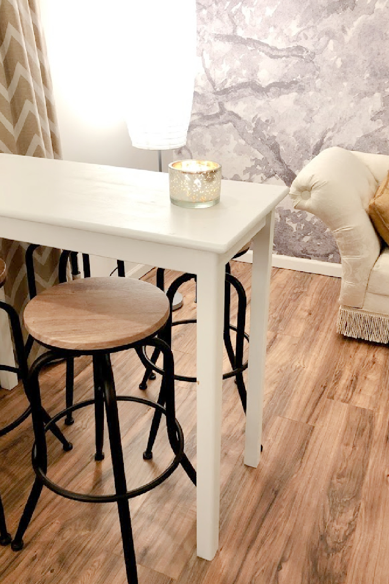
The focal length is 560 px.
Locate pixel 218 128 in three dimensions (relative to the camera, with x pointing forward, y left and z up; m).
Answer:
(3.38, -0.14, 0.98)

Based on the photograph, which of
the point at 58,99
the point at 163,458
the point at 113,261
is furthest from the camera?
the point at 113,261

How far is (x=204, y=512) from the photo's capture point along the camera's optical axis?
1.47m

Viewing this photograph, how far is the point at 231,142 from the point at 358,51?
2.77ft

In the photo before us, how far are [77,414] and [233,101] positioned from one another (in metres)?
2.08

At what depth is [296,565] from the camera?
1.53 m

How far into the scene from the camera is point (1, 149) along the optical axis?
6.57 feet

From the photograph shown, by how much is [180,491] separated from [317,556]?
447 millimetres

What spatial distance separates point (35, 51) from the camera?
205 cm

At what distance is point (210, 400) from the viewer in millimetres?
1326

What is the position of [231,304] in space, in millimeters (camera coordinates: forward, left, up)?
(2973, -194, -67)

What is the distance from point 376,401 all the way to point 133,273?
156 cm

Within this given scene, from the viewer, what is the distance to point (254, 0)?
3058mm

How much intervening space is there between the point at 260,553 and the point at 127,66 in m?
2.07

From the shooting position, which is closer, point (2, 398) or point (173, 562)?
point (173, 562)

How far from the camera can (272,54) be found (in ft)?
10.2

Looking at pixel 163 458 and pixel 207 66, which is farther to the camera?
pixel 207 66

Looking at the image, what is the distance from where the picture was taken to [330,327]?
2.77m

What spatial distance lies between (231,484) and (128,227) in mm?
976

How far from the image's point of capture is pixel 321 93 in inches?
122

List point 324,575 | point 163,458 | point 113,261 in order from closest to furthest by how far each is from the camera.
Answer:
point 324,575 → point 163,458 → point 113,261

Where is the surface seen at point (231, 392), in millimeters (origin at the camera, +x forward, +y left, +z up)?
(2247, -148, -402)
